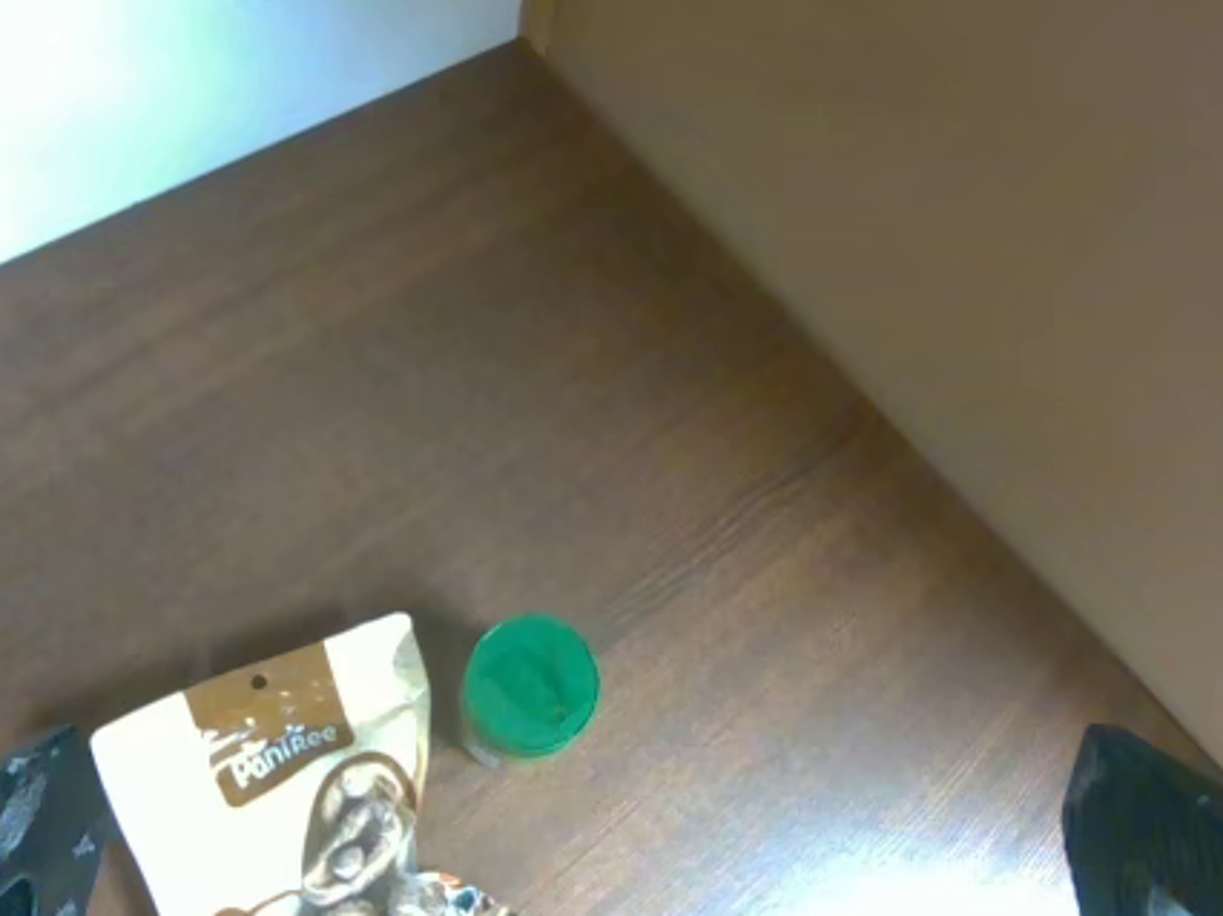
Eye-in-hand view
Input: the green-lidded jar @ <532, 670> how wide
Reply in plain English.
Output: Looks like 6.5 cm.
